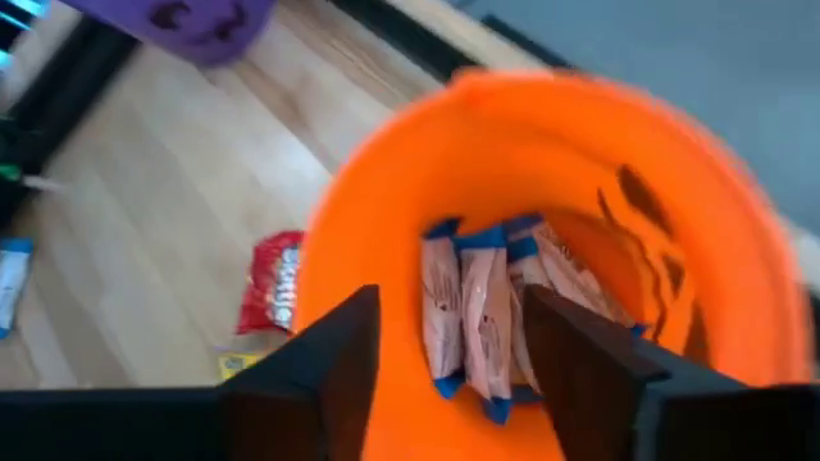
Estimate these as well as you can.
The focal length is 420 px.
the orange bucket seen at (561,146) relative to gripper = 1.8 inches right, 1.2 inches up, 2.7 inches forward.
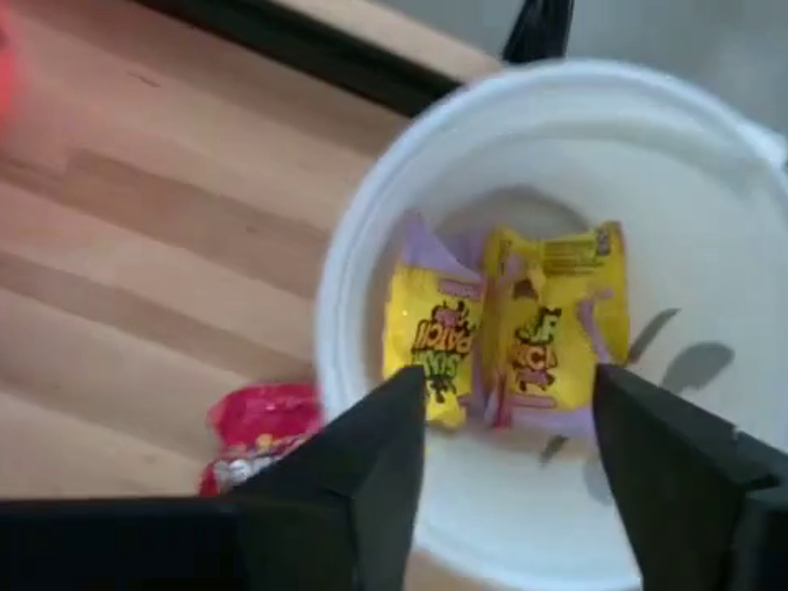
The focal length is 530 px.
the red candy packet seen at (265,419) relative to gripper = 4.0 inches left, 3.1 inches down, 4.2 inches forward.
